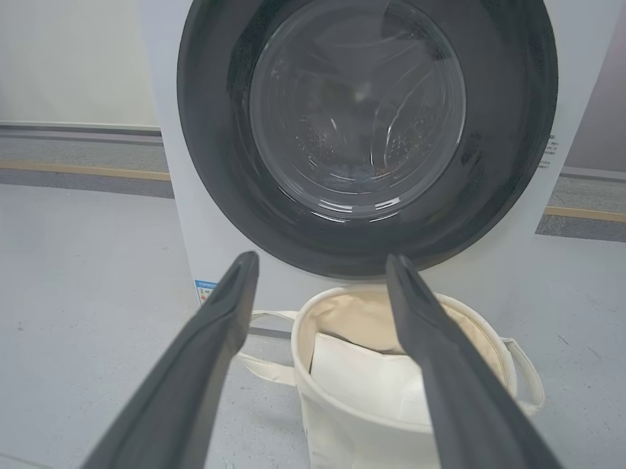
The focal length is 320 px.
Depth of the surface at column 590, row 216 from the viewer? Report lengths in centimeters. 104 centimeters
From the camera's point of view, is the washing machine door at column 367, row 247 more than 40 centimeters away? yes
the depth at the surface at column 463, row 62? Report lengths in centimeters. 37 centimeters
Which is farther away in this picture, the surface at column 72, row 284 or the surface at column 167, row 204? the surface at column 167, row 204
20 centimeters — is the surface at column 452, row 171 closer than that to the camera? no
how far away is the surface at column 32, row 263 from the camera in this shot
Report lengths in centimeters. 102 centimeters
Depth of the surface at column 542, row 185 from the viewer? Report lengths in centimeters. 43 centimeters
